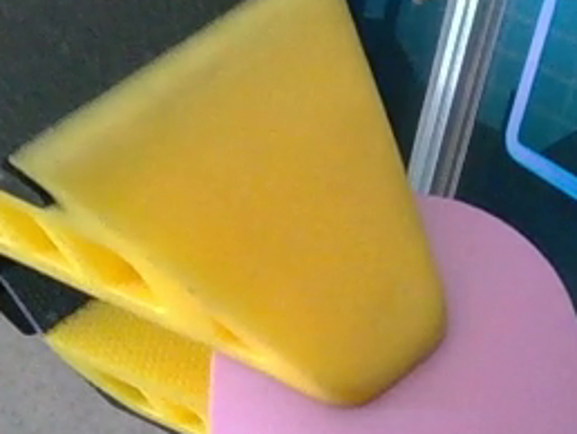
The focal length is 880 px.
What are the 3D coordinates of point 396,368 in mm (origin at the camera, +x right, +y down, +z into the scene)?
(11, 15, 85)

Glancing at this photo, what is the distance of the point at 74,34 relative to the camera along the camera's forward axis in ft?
0.28

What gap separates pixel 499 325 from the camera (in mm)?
90

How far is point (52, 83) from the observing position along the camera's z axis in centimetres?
8.3

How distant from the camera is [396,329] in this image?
84 millimetres

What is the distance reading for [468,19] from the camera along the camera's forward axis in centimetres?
85.7

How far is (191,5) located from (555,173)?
75.5cm

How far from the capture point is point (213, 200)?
79 millimetres

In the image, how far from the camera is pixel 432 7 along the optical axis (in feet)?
2.85

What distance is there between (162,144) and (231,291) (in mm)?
14

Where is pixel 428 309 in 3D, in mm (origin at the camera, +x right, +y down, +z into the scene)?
(14, 9, 85)

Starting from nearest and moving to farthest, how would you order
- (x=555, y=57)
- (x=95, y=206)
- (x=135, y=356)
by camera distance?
(x=95, y=206) → (x=135, y=356) → (x=555, y=57)

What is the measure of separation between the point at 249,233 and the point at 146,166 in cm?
1.1

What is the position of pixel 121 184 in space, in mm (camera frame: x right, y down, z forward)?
(-14, -3, 78)

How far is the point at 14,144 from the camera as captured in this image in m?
0.08

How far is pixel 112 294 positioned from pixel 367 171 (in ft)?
0.10

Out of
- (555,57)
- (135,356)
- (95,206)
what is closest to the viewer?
(95,206)

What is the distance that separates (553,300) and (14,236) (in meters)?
0.06

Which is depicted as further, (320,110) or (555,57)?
(555,57)

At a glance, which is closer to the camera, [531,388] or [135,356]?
[531,388]

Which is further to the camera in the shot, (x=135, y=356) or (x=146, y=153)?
(x=135, y=356)

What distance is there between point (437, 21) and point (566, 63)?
15.0 cm

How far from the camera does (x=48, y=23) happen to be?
88mm
